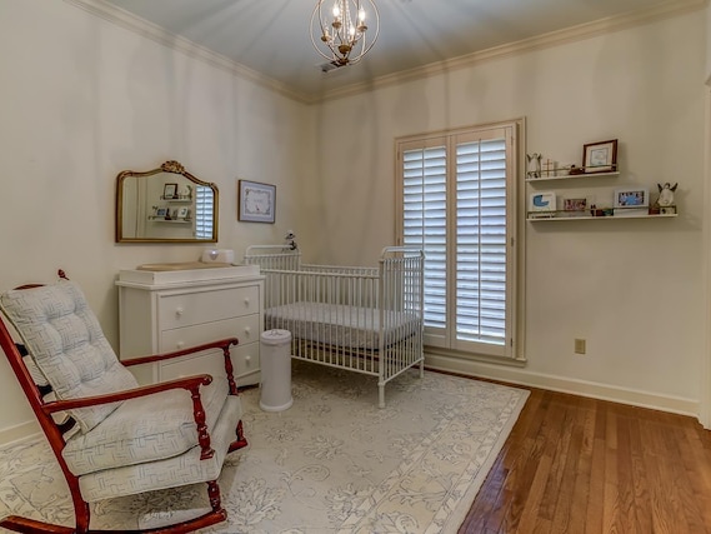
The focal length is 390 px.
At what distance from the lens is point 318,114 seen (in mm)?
4138

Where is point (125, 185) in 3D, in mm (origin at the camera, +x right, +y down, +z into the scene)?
(-1572, -555, 2645)

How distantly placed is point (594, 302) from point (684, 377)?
689 mm

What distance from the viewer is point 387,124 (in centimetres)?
367

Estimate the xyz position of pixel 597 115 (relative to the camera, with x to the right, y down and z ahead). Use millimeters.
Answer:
(1715, -1070, 2766)

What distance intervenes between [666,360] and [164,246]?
11.9ft

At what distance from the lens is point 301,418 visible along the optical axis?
249 cm

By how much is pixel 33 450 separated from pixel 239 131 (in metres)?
2.67

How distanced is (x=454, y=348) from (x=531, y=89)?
7.07 ft

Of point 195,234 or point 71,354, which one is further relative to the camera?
point 195,234

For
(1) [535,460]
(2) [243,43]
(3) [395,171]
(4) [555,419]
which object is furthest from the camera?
(3) [395,171]

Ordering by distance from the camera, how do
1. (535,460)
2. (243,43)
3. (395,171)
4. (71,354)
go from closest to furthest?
(71,354), (535,460), (243,43), (395,171)

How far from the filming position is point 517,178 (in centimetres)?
305

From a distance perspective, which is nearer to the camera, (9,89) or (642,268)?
(9,89)

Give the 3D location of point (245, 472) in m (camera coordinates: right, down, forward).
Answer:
(-0.54, 1.00, 1.90)

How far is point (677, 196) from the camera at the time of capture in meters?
2.54

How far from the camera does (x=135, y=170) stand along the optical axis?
107 inches

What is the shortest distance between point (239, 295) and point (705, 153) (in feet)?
10.5

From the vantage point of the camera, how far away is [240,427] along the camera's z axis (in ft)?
6.89

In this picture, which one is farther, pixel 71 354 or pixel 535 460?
pixel 535 460

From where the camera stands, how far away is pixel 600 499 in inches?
67.7

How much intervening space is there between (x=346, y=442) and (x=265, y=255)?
1916 mm

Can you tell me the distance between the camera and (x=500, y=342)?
316 cm
